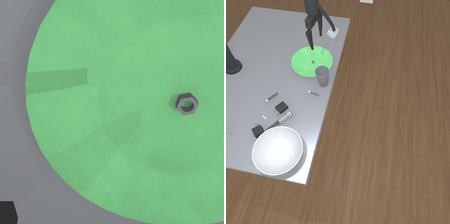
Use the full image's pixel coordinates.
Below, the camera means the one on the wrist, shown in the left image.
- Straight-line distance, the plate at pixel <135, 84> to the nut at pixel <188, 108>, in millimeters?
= 40
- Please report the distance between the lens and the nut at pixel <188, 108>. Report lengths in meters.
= 0.196
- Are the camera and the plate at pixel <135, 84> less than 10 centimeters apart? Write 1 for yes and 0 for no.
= 0
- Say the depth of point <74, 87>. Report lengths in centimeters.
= 19.1
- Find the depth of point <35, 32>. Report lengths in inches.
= 7.3
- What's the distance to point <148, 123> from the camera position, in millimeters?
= 208
